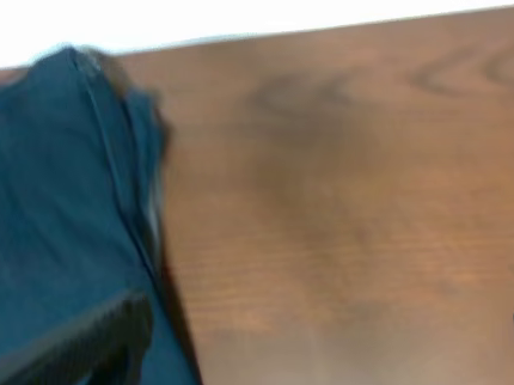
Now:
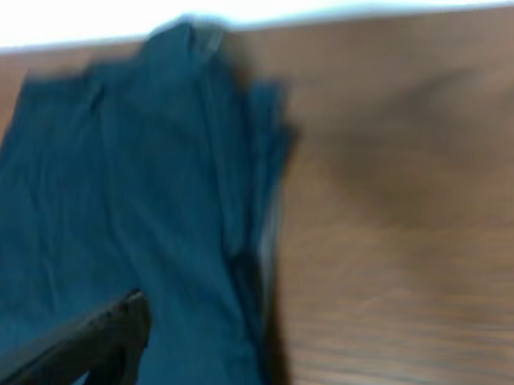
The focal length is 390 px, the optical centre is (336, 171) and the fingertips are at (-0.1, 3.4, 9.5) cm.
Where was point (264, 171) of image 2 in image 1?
[146, 154]
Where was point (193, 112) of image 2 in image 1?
[82, 115]
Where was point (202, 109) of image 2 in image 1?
[90, 111]
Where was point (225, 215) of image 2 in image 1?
[117, 185]
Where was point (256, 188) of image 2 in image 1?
[140, 165]
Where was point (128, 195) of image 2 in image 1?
[30, 184]
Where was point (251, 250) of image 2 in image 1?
[140, 210]
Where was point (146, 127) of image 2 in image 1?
[40, 131]
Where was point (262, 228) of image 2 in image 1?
[148, 195]
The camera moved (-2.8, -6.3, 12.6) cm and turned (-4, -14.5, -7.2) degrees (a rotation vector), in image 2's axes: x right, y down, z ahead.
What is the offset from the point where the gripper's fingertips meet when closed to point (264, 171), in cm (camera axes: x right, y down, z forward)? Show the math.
Match in image 1: (146, 154)
Lens distortion: small
Corrected for the turn = (146, 154) rotated by (4, 14.5, 7.2) degrees = (261, 113)
Shift in y = 113 - 171 = -58 px
Pixels from centre = 113 - 171 = -58 px
Depth = (focal length · move down - pixels from centre · move ahead) / shift = (390 · (-6.3) - (-58) · 12.6) / (-58) = (-2457 - (-730.8)) / (-58) = -1726.2 / (-58) = 29.8 cm
Right of the camera = (x - centre x) · depth / focal length = (264 - 336) · 29.8 / 390 = -5.5 cm
Down from the camera = (y - centre y) · depth / focal length = (171 - 171) · 29.8 / 390 = 0.0 cm
From the fingertips = (right, down, depth) - fingertips = (-5.5, 0.0, 29.8) - (-0.1, 3.4, 9.5) = (-5.4, -3.4, 20.3) cm
Between the fingers? no
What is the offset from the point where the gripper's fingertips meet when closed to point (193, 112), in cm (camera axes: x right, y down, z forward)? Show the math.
Match in image 1: (82, 115)
Lens distortion: small
Corrected for the turn = (82, 115) rotated by (4, 14.5, 7.2) degrees = (212, 72)
Shift in y = 72 - 112 = -40 px
Pixels from centre = 72 - 171 = -99 px
Depth = (focal length · move down - pixels from centre · move ahead) / shift = (390 · (-6.3) - (-99) · 12.6) / (-40) = (-2457 - (-1247.4)) / (-40) = -1209.6 / (-40) = 30.2 cm
Right of the camera = (x - centre x) · depth / focal length = (193 - 336) · 30.2 / 390 = -11.1 cm
Down from the camera = (y - centre y) · depth / focal length = (112 - 171) · 30.2 / 390 = -4.6 cm
From the fingertips = (right, down, depth) - fingertips = (-11.1, -4.6, 30.2) - (-0.1, 3.4, 9.5) = (-11.0, -8.0, 20.7) cm
Between the fingers? no
